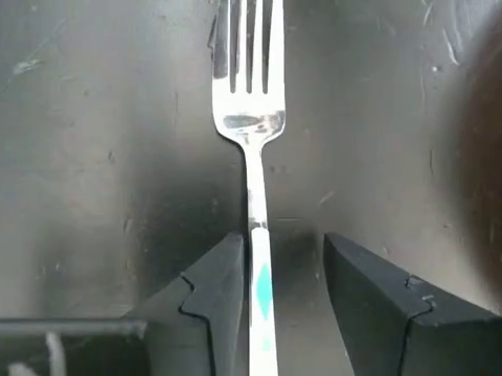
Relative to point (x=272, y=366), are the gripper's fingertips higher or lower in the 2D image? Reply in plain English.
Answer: The gripper's fingertips are higher in the 2D image.
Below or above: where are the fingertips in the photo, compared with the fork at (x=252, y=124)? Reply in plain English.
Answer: The fingertips appear below the fork at (x=252, y=124) in the photo.
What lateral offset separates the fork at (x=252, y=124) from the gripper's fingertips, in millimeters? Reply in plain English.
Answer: Best guess: 11 mm to the left.
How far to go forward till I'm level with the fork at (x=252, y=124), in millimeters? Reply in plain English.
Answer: 9 mm from the fingertips.
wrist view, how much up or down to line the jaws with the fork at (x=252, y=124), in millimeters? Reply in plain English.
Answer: Should be 39 mm up.
